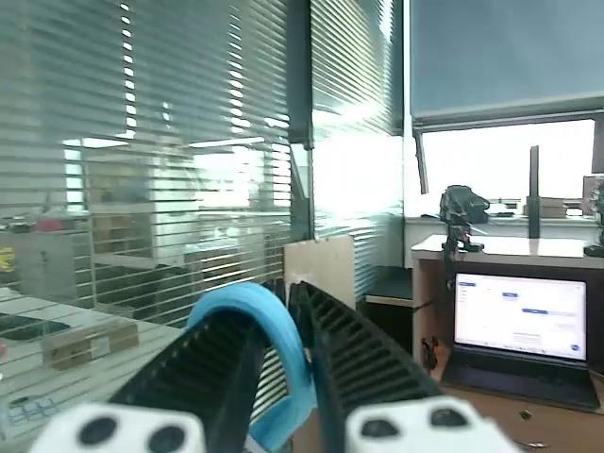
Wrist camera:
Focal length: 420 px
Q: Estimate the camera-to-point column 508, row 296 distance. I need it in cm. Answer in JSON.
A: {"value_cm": 134}
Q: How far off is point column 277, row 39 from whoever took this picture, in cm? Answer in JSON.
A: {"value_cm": 126}
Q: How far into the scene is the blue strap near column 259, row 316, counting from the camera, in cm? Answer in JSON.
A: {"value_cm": 11}
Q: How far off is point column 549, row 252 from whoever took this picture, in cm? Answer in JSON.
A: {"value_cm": 110}
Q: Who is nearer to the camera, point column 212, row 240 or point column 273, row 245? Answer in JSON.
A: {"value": "point column 212, row 240"}
